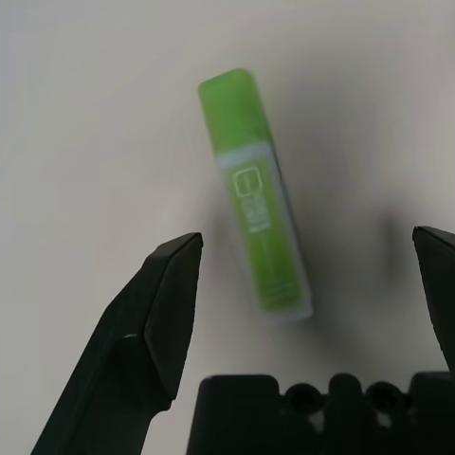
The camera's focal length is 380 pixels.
What is the real-world size of the stick near (x=253, y=195) at its longest? Give it in cm. Just the number. 11.1
How wide does the stick near (x=253, y=195) measure? Give it in cm. Just the number. 2.3
